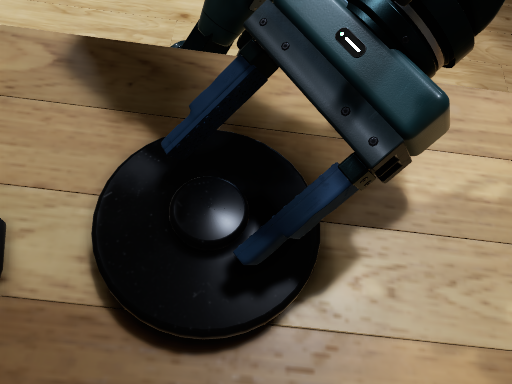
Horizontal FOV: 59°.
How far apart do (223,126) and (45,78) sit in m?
0.151

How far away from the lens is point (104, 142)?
0.342m

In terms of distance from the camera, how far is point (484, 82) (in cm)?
173.2

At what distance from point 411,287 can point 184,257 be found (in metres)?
0.155

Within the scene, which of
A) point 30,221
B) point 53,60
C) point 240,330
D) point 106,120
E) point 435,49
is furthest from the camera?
point 53,60

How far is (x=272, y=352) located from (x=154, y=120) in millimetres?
196

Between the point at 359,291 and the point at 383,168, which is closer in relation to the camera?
the point at 383,168

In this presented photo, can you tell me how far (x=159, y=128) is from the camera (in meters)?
0.354

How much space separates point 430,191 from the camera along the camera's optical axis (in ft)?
1.147

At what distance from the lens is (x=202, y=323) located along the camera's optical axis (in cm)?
25.9

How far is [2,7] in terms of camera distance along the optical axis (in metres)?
1.677

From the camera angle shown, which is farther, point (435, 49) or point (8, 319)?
point (8, 319)

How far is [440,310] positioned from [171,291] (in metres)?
0.178

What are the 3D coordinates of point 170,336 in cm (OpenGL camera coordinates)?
(-5.2, -8.8, -27.7)

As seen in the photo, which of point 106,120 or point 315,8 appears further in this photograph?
point 106,120

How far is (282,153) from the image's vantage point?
1.160 feet

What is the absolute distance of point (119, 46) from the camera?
39.3 centimetres

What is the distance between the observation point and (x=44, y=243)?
298mm

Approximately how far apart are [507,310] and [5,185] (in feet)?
1.168

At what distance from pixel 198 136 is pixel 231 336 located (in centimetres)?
12.5

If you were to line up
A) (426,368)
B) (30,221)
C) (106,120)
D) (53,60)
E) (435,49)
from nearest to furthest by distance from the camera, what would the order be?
1. (435,49)
2. (426,368)
3. (30,221)
4. (106,120)
5. (53,60)

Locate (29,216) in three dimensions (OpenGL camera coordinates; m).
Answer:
(-0.153, -0.017, -0.307)

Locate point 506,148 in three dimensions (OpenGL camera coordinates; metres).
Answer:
(0.210, 0.036, -0.379)
